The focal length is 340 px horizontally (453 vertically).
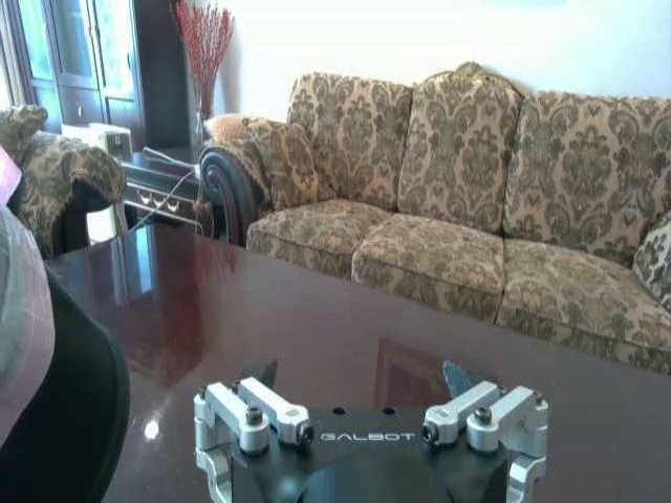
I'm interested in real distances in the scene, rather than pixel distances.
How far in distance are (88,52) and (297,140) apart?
2003mm

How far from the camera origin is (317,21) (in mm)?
2216

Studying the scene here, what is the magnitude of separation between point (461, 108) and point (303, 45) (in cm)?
115.1

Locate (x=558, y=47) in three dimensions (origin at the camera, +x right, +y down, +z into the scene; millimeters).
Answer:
(1127, -808, 1733)

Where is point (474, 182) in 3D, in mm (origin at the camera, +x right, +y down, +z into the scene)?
(680, -281, 1701)

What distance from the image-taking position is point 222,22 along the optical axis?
96.62 inches

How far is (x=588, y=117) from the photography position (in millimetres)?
1494

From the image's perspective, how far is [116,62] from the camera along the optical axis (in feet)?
8.22

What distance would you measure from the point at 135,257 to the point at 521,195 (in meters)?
1.60

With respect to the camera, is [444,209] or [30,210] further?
[444,209]

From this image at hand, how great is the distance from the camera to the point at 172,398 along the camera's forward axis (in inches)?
21.90

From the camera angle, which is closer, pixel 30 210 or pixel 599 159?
pixel 30 210

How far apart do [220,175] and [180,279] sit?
0.81 meters

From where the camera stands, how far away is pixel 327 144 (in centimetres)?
198.0

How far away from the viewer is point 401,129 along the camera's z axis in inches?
72.60

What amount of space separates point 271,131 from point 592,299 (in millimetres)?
1431

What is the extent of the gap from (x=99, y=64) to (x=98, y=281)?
7.869 ft

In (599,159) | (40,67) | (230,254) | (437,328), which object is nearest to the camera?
(437,328)

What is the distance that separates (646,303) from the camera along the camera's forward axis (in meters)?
1.11

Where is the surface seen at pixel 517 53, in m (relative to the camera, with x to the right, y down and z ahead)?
(0.957, -0.817, 1.810)

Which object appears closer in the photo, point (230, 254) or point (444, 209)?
point (230, 254)

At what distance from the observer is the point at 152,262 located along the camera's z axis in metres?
0.95

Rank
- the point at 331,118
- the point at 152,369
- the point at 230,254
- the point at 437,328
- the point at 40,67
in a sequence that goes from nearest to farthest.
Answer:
the point at 152,369
the point at 437,328
the point at 230,254
the point at 331,118
the point at 40,67
